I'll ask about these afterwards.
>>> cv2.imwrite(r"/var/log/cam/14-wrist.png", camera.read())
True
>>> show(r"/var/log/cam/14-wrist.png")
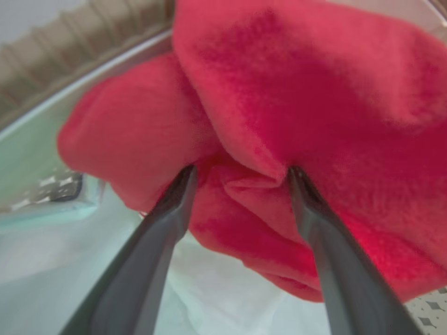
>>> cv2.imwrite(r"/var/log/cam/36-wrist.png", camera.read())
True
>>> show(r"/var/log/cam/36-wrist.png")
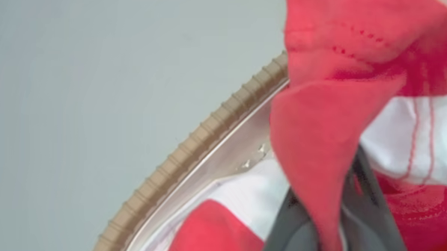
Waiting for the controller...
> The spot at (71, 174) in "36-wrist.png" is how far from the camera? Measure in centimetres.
around 33.3 cm
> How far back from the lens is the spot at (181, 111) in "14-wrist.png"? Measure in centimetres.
around 9.6 cm
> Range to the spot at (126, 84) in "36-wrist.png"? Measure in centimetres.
around 35.1 cm
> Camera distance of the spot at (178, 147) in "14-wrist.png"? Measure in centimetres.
around 10.3 cm
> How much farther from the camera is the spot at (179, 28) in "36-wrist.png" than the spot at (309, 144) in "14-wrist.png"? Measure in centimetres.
26.2 cm
